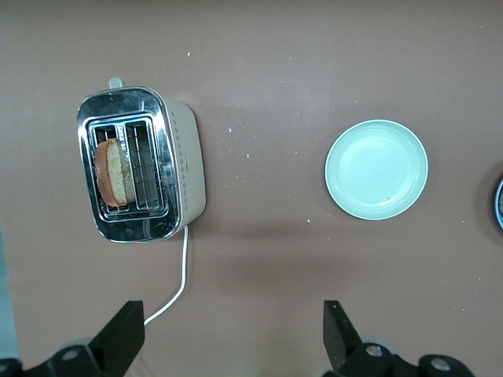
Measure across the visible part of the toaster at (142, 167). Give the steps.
True span ~ 24.2 cm
Edges: (131, 86), (153, 239)
Span in pixels = sqrt((153 - 131)**2 + (239 - 86)**2) = 155 px
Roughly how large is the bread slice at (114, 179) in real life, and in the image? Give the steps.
True span ~ 10.0 cm
Edges: (106, 141), (120, 206)
Span in pixels = sqrt((120 - 106)**2 + (206 - 141)**2) = 66 px
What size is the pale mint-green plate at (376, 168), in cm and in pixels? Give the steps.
True span ~ 19.7 cm
Edges: (325, 169), (427, 169)
Span in pixels = 427 - 325 = 102 px
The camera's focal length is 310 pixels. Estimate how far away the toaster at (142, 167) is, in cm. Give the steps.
Depth = focal length * true span / span in pixels = 310 * 24.2 / 155 = 48.4 cm
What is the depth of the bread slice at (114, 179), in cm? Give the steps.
Depth = focal length * true span / span in pixels = 310 * 10.0 / 66 = 47.0 cm
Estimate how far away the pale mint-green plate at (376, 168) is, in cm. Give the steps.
Depth = focal length * true span / span in pixels = 310 * 19.7 / 102 = 59.9 cm
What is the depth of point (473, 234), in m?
0.618
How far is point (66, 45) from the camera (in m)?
0.646
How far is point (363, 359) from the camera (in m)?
0.100
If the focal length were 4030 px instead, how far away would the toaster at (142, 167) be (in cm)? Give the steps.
Depth = focal length * true span / span in pixels = 4030 * 24.2 / 155 = 629.2 cm
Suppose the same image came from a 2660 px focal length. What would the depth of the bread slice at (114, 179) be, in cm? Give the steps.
Depth = focal length * true span / span in pixels = 2660 * 10.0 / 66 = 403.0 cm
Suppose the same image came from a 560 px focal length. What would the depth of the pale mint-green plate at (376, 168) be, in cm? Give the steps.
Depth = focal length * true span / span in pixels = 560 * 19.7 / 102 = 108.2 cm
